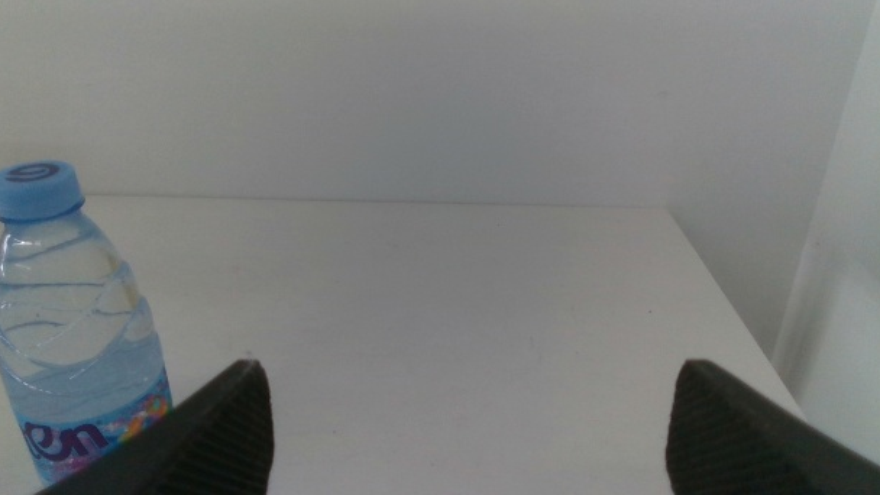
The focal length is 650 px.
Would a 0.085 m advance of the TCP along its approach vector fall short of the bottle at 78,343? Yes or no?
Yes.
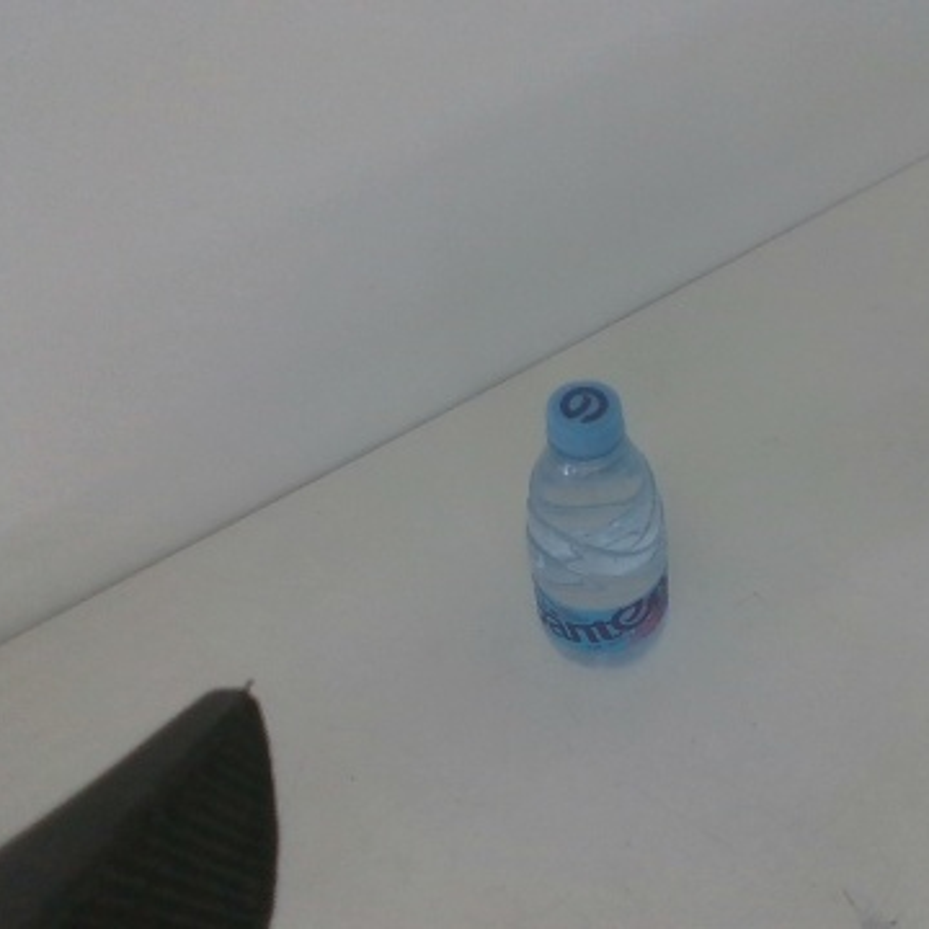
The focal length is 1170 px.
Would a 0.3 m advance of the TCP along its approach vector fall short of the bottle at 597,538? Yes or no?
Yes.
